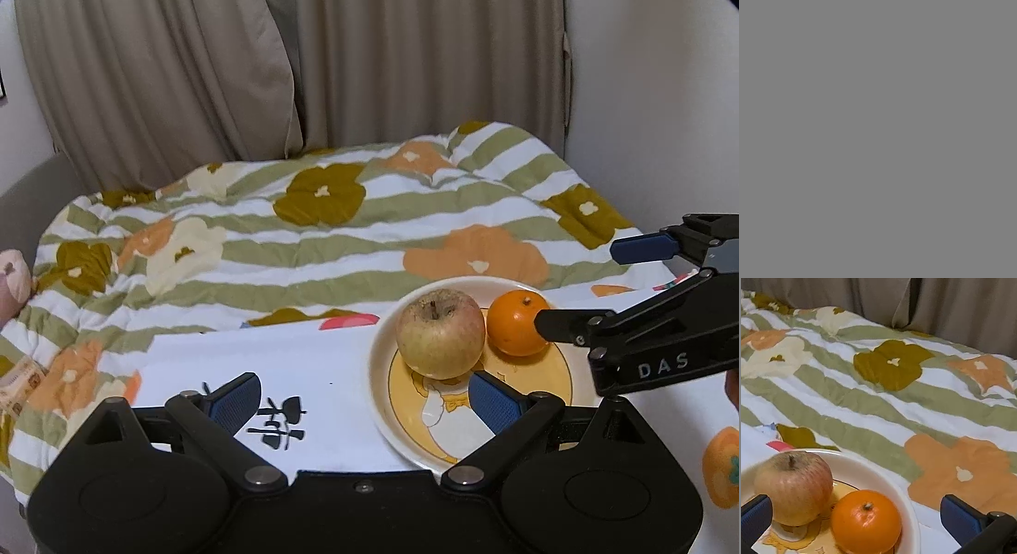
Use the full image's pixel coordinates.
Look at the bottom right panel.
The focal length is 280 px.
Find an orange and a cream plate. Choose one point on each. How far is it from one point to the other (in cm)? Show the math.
Orange: pixel (867, 524), depth ≈ 21.4 cm
Cream plate: pixel (910, 512), depth ≈ 24.1 cm
Difference in the image plane ≈ 4.0 cm
Depth difference = 24.1 - 21.4 = 2.7 cm
Total distance = sqrt(difference in the image plane^2 + depth difference^2) = sqrt(4.0^2 + 2.7^2) = 4.8 cm
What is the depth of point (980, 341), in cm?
108.8
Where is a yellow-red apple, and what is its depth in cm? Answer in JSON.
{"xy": [794, 488], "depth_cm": 22.6}
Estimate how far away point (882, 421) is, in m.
0.683
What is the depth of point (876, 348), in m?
0.973
